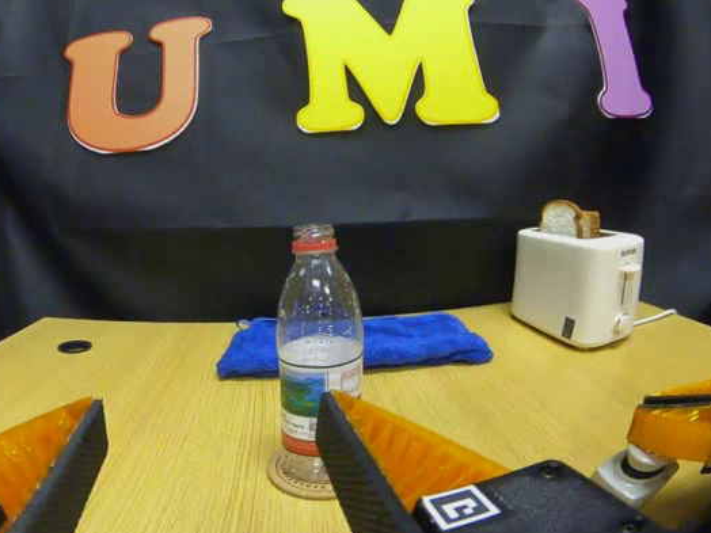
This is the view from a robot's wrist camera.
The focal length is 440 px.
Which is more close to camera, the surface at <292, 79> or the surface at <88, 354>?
That's the surface at <88, 354>.
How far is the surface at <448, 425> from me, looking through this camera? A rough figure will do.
Close to 15 inches.
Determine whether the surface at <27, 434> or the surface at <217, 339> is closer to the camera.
Pretty sure it's the surface at <27, 434>.
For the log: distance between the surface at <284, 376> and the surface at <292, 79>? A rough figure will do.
Straight line: 21 inches.
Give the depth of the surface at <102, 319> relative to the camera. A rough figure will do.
Roughly 26 inches.
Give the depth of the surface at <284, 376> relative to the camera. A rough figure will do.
Depth: 11 inches.
